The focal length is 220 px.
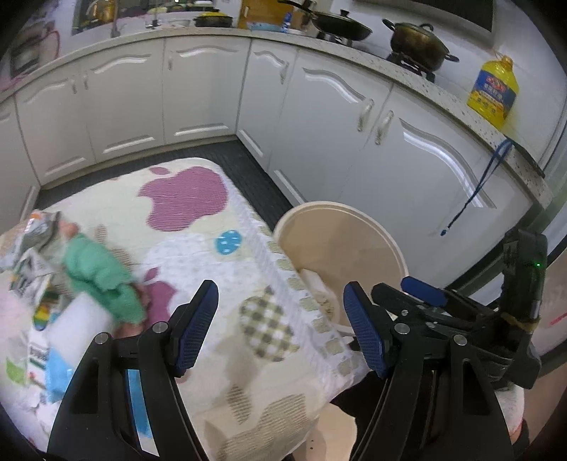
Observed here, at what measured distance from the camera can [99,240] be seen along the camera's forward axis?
0.660 feet

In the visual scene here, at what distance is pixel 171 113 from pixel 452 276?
4.651 feet

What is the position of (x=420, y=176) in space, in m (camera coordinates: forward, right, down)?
(0.448, 0.346, -0.139)

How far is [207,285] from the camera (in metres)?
0.108

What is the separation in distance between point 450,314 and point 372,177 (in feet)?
1.610

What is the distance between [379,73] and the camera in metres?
0.427

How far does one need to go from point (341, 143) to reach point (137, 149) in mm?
1113

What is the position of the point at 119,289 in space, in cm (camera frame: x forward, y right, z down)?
(15.0, -14.3, 5.1)

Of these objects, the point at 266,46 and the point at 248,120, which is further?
the point at 248,120

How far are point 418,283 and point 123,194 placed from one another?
0.397 metres

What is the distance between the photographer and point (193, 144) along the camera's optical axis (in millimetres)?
1213

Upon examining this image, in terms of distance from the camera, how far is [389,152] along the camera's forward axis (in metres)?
0.504

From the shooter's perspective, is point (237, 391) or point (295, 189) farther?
point (295, 189)

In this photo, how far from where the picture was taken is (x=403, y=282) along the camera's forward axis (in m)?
0.216

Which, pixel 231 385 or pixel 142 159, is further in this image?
pixel 142 159

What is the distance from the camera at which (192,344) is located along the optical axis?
0.076 meters

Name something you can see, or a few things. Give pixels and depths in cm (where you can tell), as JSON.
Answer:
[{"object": "patterned tablecloth", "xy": [220, 255], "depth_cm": 23.2}, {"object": "yellow oil bottle", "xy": [493, 92]}, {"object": "blue lanyard", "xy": [475, 192]}]

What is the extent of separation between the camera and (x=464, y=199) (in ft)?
1.180
